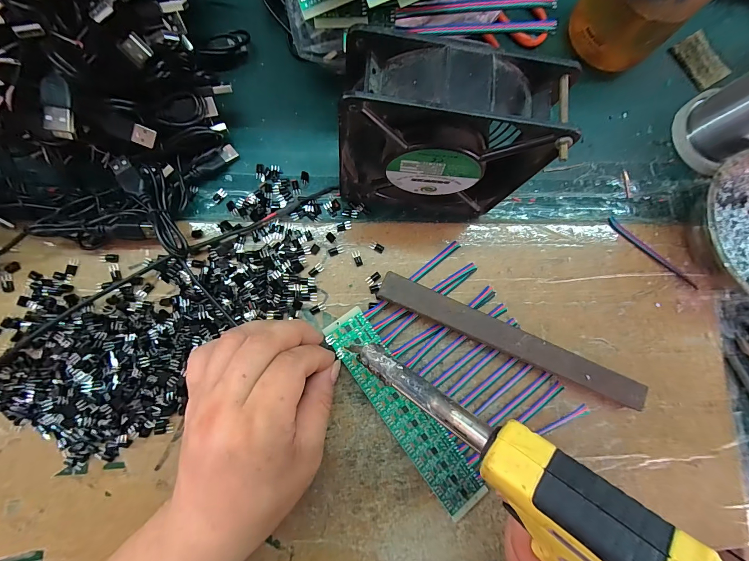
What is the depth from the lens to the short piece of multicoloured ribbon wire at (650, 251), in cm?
27.8
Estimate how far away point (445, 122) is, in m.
0.188
